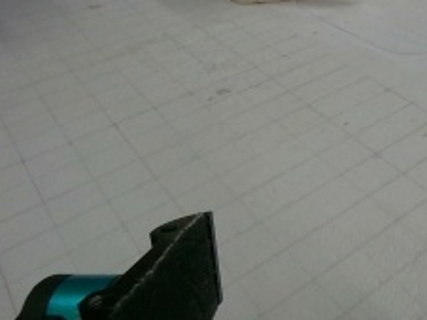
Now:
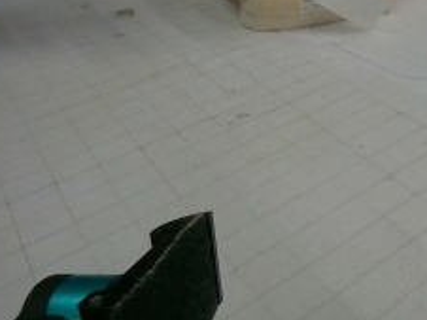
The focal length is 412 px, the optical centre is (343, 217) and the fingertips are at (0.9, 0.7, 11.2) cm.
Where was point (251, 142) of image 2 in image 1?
[231, 118]
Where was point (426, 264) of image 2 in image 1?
[411, 245]
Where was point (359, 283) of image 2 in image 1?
[342, 265]
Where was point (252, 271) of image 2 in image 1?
[229, 253]
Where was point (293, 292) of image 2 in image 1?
[272, 274]
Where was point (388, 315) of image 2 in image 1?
[371, 298]
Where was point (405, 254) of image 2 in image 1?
[390, 235]
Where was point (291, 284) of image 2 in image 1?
[271, 267]
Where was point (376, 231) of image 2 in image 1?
[361, 211]
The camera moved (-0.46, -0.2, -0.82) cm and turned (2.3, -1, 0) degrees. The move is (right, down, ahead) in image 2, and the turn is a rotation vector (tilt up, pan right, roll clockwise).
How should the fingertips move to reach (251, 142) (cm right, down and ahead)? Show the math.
Same point in image 1: (231, 118)
Lens distortion: small
Corrected for the turn = (231, 118) rotated by (-2.3, 1, 0) degrees = (240, 136)
Disparity in x = 240 - 251 = -11 px
Pixels from centre = 240 - 343 = -103 px
Depth = (focal length * move right - pixels from centre * move ahead) / disparity = (412 * (-0.46) - (-103) * (-0.82)) / (-11) = (-189.52 - 84.46) / (-11) = -273.98 / (-11) = 24.9 cm
Right of the camera = (x - centre x) * depth / focal length = (251 - 343) * 24.9 / 412 = -5.6 cm
Down from the camera = (y - centre y) * depth / focal length = (142 - 217) * 24.9 / 412 = -4.5 cm
Offset = (right, down, depth) - fingertips = (-5.6, -4.5, 24.9) - (0.9, 0.7, 11.2) = (-6.5, -5.2, 13.7) cm
Between the fingers? no
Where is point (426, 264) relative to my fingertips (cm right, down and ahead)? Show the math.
Same point in image 1: (411, 245)
Lens distortion: small
Corrected for the turn = (411, 245) rotated by (-2.3, 1, 0) degrees = (419, 262)
Disparity in x = 419 - 426 = -7 px, too small to triangulate
Depth by eye ≈ 17.9 cm
Right of the camera = (x - centre x) * depth / focal length = (426 - 343) * 17.9 / 412 = 3.6 cm
Down from the camera = (y - centre y) * depth / focal length = (264 - 217) * 17.9 / 412 = 2.0 cm
Offset = (right, down, depth) - fingertips = (3.6, 2.0, 17.9) - (0.9, 0.7, 11.2) = (2.7, 1.3, 6.7) cm
Between the fingers? no
